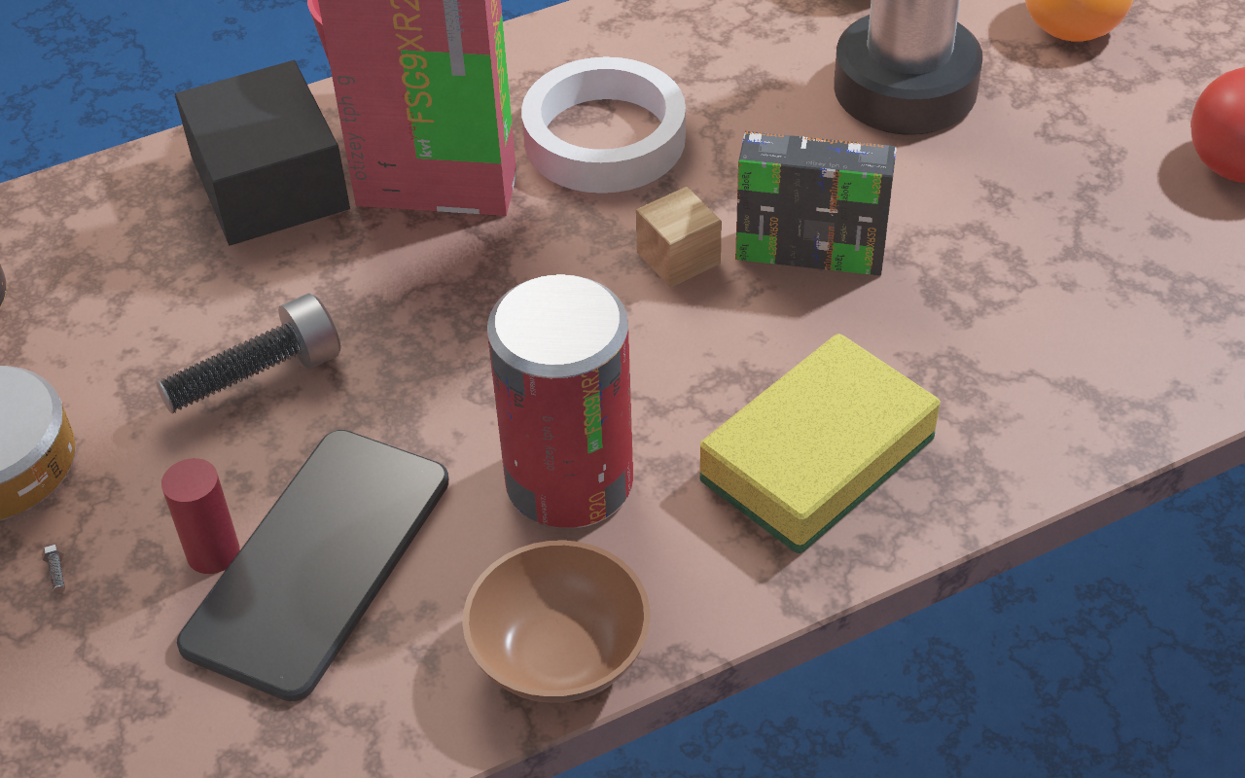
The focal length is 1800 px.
[request] The phone near (313, 565) or the point at (745, 724), which one's closer?
[reply] That's the phone near (313, 565).
[request] The point at (307, 64) or the cylinder near (200, 514), which one's closer?
[reply] That's the cylinder near (200, 514).
[request] The bowl near (556, 620) or the point at (163, 124), which one's closer?
[reply] That's the bowl near (556, 620).
[request] The point at (1181, 200) or the can near (563, 399), which one's closer?
[reply] That's the can near (563, 399).
[request] Checking: how far is the cylinder near (200, 514) from the bowl near (556, 620)?
[reply] approx 0.178 metres
[request] Camera-to-point at (856, 464) range?
[reply] Somewhere near 0.892 metres.
[request] i need the depth for the point at (831, 362)
[reply] It's roughly 0.938 metres from the lens.
[request] Tell me the distance from the camera to the point at (516, 362).
[reply] Looks like 0.822 metres.
